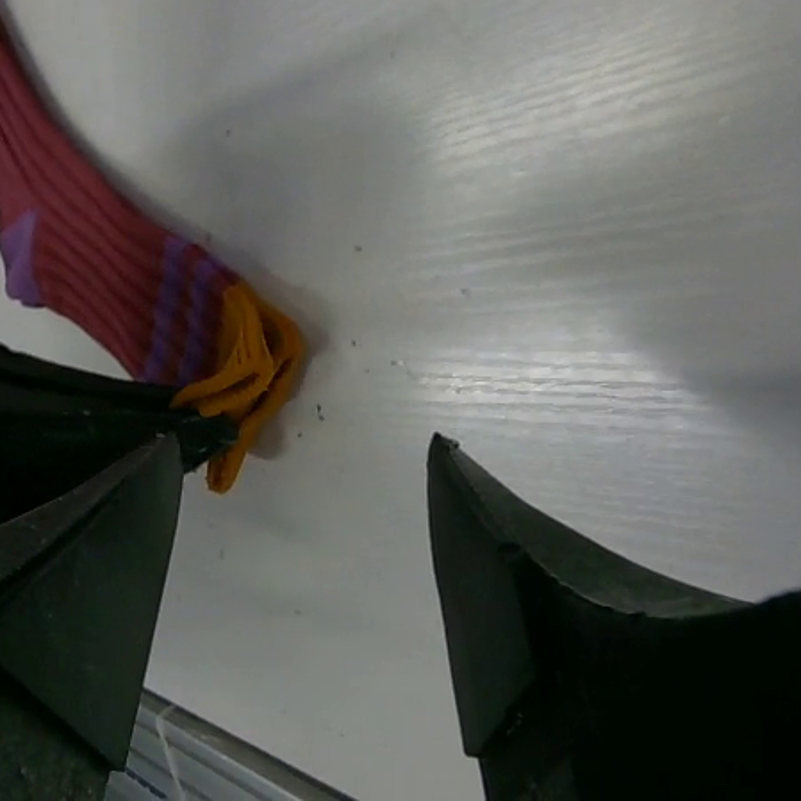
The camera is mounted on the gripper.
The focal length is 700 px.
Which of the bunched cuff at pixel <250, 364> or the sock at pixel <82, 239> would a right-to-left scan of the image pass over second?

the sock

If you slide a card upward over the picture from the bottom, which of the bunched cuff at pixel <250, 364> or the sock at pixel <82, 239> disappears sooner?

the bunched cuff

Suppose the sock at pixel <82, 239> leans over sideways onto the bunched cuff at pixel <250, 364>. Which side of the sock at pixel <82, 239> should be propped, left or right, camera's view?

right

If the items were numbered upward starting from the bottom of the picture, which of the sock at pixel <82, 239> or the bunched cuff at pixel <250, 364> gets the larger number?

the sock

